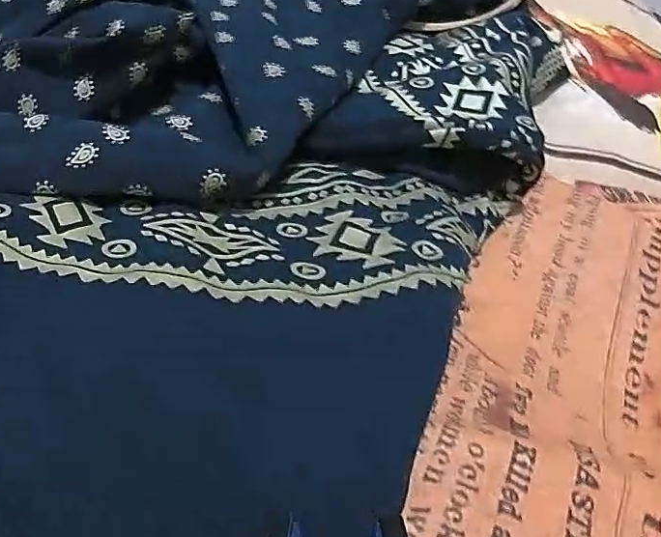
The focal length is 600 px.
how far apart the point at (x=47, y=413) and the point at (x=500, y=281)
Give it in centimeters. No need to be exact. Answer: 20
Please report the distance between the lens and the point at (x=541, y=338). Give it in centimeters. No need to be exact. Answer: 24
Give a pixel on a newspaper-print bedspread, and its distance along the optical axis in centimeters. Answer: (x=582, y=423), 20 cm
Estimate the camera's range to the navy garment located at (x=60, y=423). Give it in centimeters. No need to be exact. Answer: 13
